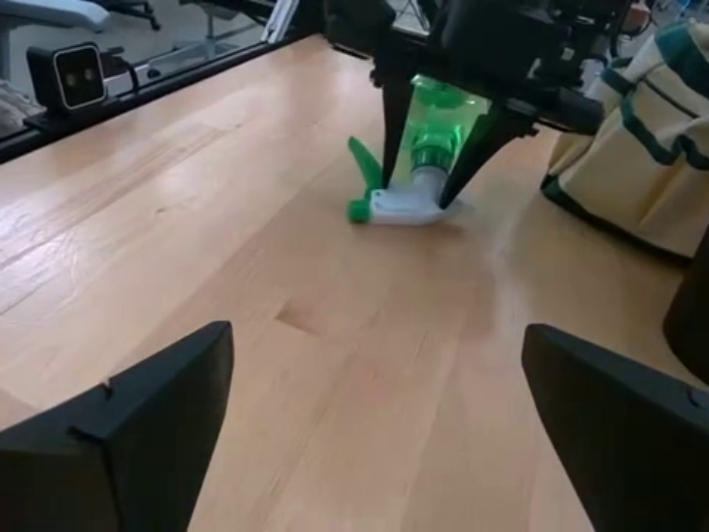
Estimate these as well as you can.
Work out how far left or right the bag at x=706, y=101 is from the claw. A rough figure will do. About 21 centimeters right.
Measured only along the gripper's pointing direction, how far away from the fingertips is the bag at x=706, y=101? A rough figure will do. Approximately 21 centimeters.
